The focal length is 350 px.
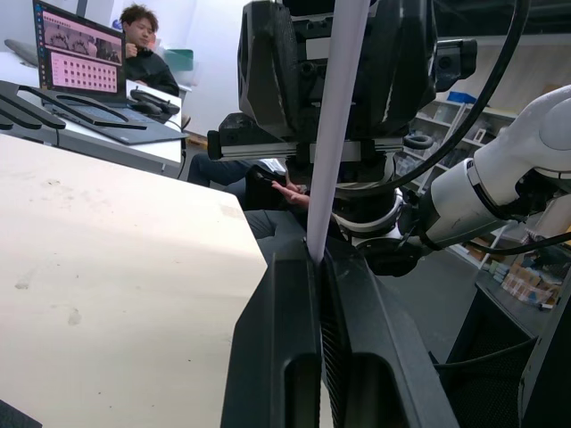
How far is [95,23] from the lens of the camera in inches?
37.96

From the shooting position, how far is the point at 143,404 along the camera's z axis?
0.756 feet

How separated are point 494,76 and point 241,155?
0.462 ft

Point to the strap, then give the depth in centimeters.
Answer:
(339, 115), 6.6 centimeters

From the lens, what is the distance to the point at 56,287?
298mm

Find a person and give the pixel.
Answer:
[144,49]

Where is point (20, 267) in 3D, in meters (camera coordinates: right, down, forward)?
(-0.229, 0.046, 0.305)

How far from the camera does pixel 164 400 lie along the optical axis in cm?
23.9

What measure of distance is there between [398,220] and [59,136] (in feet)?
2.524

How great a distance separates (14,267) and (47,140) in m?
0.580

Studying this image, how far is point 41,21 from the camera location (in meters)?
0.834

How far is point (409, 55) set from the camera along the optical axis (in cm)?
7.9

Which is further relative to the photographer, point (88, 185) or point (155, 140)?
point (155, 140)

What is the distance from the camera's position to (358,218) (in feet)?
0.937

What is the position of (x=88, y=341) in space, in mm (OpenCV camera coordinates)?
(-145, 95, 260)

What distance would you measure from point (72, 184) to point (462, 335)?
600 millimetres

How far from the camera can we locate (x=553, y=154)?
0.224 meters

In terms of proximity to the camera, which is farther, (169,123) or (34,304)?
(169,123)

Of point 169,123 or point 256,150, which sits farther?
point 169,123
